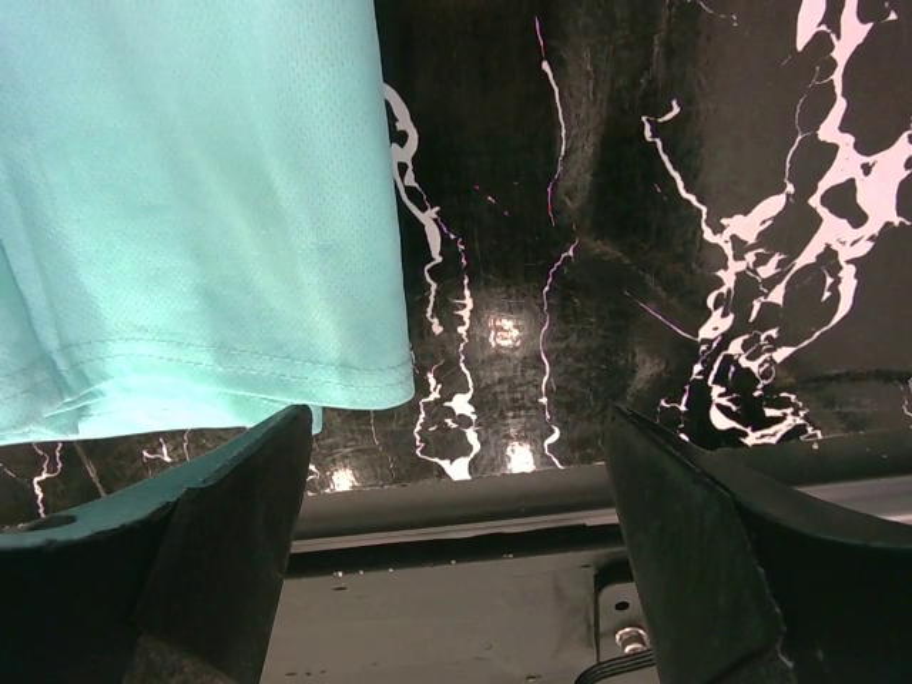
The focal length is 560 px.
### Which direction, left or right, aligns the end effector with the cloth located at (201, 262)?
left

### Compute the distance along the gripper's forward axis from the finger tips to the cloth. Measure in mm. Number only.
44

